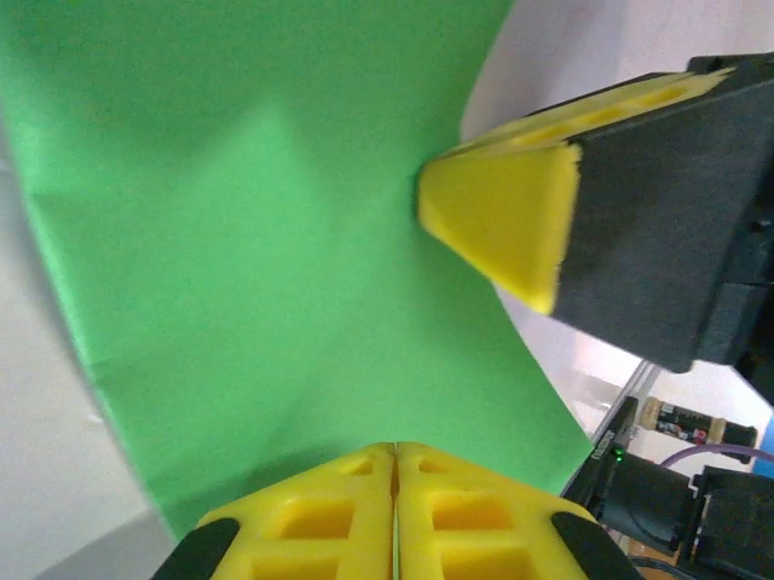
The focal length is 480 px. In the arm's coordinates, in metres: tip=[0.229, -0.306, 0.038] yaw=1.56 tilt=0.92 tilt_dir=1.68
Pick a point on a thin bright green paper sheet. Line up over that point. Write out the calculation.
Thin bright green paper sheet: at (221, 154)
Spot straight below the gripper: (318, 426)
Error right in the image ≈ -0.016 m
Error up in the image ≈ 0.060 m
Image right, in the arm's axes = (cos(yaw), sin(yaw)) = (cos(1.56), sin(1.56)) = (0.011, 1.000)
Image up, in the arm's axes = (-sin(yaw), cos(yaw)) = (-1.000, 0.011)
Move = error right × image right + error up × image up = -0.016 × (0.011, 1.000) + 0.060 × (-1.000, 0.011) = (-0.060, -0.015) m
Goal = tip + move = (0.229, -0.306) + (-0.060, -0.015) = (0.169, -0.321) m
Length of the move = √((-0.060)² + (-0.015)²) = 0.062 m
Lined up to begin with (within 0.02 m)? 0.062 ≥ 0.02, so no
